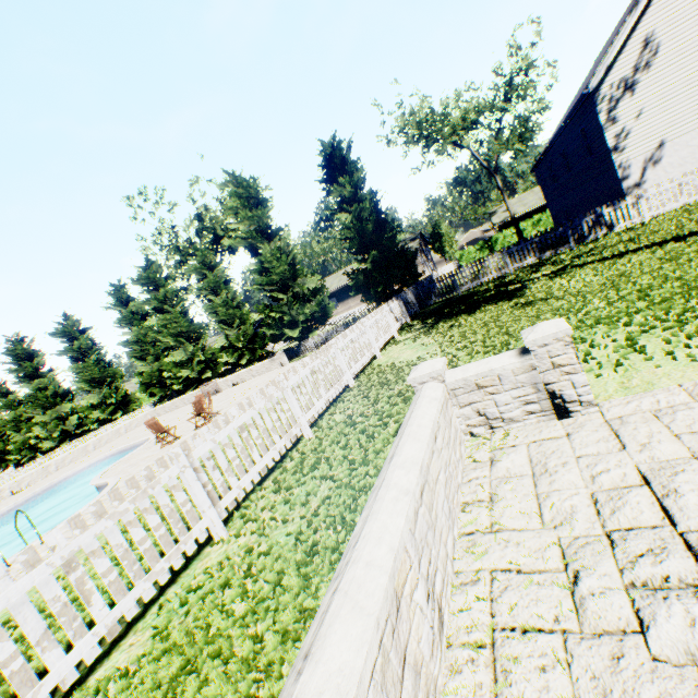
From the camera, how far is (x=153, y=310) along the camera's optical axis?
93.9 ft

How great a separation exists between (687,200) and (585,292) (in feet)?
35.1

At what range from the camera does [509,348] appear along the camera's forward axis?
693 cm

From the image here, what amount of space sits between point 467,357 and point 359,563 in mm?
6063

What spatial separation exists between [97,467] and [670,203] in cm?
3091

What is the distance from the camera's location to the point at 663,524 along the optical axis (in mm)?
2238

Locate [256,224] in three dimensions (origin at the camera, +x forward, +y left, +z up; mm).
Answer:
(24094, 6362, 8621)

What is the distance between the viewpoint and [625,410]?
11.4ft

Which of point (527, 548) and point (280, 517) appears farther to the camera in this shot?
point (280, 517)

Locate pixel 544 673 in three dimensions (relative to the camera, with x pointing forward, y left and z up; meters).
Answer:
(1.78, -1.00, -1.66)

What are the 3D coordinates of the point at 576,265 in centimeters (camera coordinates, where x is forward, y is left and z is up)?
(1155, -753, 276)

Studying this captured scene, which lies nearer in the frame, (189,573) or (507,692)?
(507,692)

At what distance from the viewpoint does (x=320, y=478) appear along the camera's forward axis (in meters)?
5.08

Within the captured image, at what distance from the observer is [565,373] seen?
365 cm

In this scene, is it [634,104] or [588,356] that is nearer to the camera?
[588,356]

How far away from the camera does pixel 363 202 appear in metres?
21.1

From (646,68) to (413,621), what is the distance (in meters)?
21.2

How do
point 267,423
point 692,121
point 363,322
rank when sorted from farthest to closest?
point 692,121, point 363,322, point 267,423

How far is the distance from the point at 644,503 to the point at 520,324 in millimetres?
6007

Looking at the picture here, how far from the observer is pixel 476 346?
8062 mm

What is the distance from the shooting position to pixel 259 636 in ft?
9.41

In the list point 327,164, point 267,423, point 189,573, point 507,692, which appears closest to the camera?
point 507,692

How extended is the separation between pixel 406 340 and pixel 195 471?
9189mm
